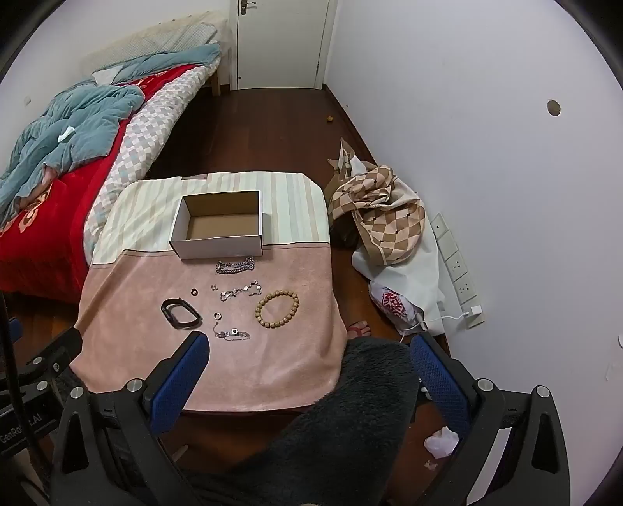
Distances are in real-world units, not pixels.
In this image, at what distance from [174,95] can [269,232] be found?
1.040m

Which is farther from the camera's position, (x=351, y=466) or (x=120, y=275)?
(x=120, y=275)

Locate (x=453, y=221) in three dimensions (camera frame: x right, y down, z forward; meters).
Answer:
(0.521, -0.156, 0.754)

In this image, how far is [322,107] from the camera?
177.2 cm

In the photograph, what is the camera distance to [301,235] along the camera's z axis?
1.703 ft

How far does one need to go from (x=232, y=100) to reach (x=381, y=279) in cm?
200.0

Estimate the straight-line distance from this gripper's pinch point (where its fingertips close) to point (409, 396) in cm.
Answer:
26.7

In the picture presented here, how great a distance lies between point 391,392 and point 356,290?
669mm

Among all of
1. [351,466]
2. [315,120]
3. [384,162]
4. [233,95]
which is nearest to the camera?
[351,466]

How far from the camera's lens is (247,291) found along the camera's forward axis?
0.442 meters

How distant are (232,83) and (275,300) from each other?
2402 millimetres

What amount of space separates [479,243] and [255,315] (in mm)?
701

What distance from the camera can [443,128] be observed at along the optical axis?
69.2cm

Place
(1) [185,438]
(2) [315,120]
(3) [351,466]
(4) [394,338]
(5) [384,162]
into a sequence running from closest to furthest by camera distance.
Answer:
1. (3) [351,466]
2. (1) [185,438]
3. (4) [394,338]
4. (5) [384,162]
5. (2) [315,120]

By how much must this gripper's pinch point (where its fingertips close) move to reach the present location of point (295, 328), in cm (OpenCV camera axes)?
(-2.7, 7.9, 29.1)

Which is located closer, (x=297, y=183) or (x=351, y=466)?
(x=351, y=466)

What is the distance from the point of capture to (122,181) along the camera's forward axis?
1.762ft

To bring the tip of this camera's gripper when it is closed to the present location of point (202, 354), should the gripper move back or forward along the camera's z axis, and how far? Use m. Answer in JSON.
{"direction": "back", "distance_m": 0.031}

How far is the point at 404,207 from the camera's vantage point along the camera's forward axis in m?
0.851

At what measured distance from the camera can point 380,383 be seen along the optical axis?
0.308 m

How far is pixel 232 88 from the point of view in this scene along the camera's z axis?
6.041 feet

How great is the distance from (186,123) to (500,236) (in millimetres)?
2062

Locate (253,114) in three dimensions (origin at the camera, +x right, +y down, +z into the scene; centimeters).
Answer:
(-44.6, -117.8, 158.7)

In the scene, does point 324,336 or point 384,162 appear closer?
point 324,336

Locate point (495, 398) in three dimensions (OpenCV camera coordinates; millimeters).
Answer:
(64, 46, 54)

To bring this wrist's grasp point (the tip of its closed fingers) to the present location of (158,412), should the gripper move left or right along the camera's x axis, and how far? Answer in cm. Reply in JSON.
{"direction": "left", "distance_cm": 5.3}

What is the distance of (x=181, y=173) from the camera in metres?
1.179
